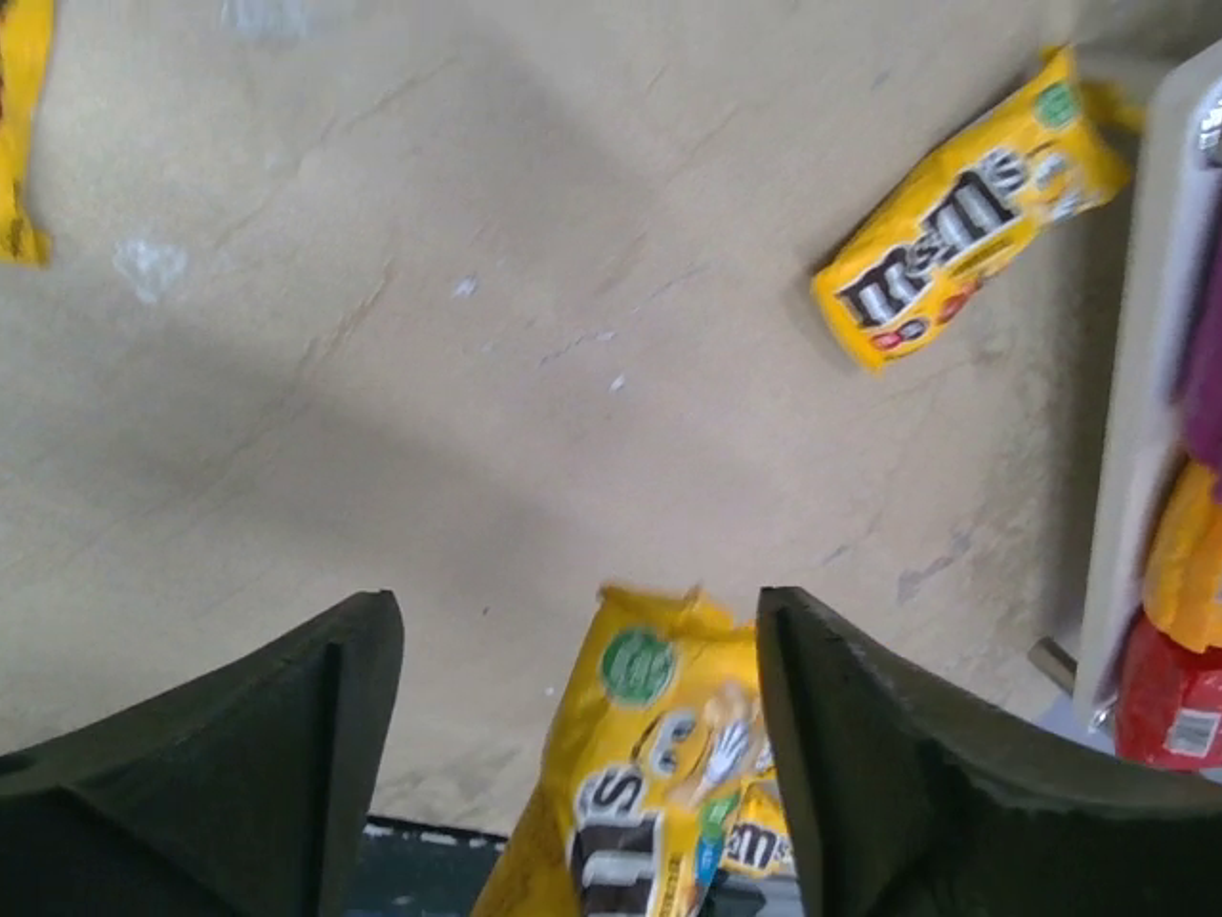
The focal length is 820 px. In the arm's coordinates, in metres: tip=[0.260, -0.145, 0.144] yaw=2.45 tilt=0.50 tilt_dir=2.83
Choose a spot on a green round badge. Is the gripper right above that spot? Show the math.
Green round badge: at (636, 663)
Spot straight below the gripper: (389, 302)
Offset right in the image: about 0.009 m
Offset up in the image: about -0.017 m
Image right, in the arm's axes = (cos(yaw), sin(yaw)) = (cos(2.45), sin(2.45)) = (-0.770, 0.638)
Image up, in the arm's axes = (-sin(yaw), cos(yaw)) = (-0.638, -0.770)
Move = offset right * image right + offset up * image up = 0.009 * (-0.770, 0.638) + (-0.017) * (-0.638, -0.770) = (0.004, 0.019) m
Goal = tip + move = (0.260, -0.145) + (0.004, 0.019) = (0.264, -0.126) m
Length of the move = sqrt(0.004^2 + 0.019^2) = 0.019 m
Lined up (within 0.02 m)? 0.019 < 0.02, so yes
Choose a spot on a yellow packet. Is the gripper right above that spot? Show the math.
Yellow packet: at (1024, 170)
Spot straight below the gripper: (389, 302)
Offset right in the image: about 0.220 m
Offset up in the image: about 0.018 m
Image right, in the arm's axes = (cos(yaw), sin(yaw)) = (cos(2.45), sin(2.45)) = (-0.770, 0.638)
Image up, in the arm's axes = (-sin(yaw), cos(yaw)) = (-0.638, -0.770)
Move = offset right * image right + offset up * image up = 0.220 * (-0.770, 0.638) + 0.018 * (-0.638, -0.770) = (-0.181, 0.127) m
Goal = tip + move = (0.260, -0.145) + (-0.181, 0.127) = (0.079, -0.018) m
Length of the move = sqrt((-0.181)^2 + 0.127^2) = 0.221 m
Lined up (within 0.02 m)? 0.221 >= 0.02, so no
